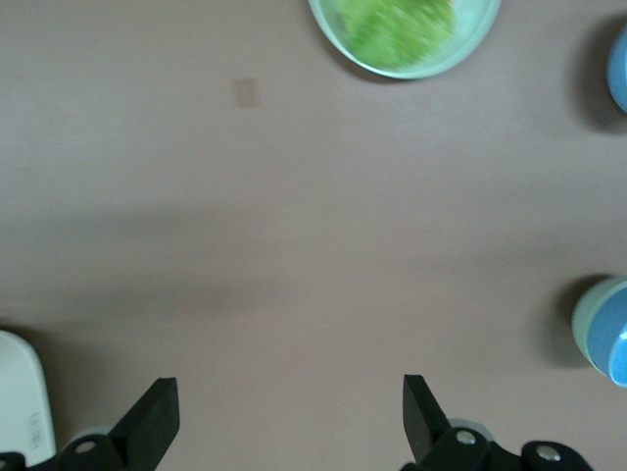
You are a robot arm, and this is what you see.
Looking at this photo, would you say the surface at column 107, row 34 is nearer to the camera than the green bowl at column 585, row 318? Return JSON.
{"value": true}
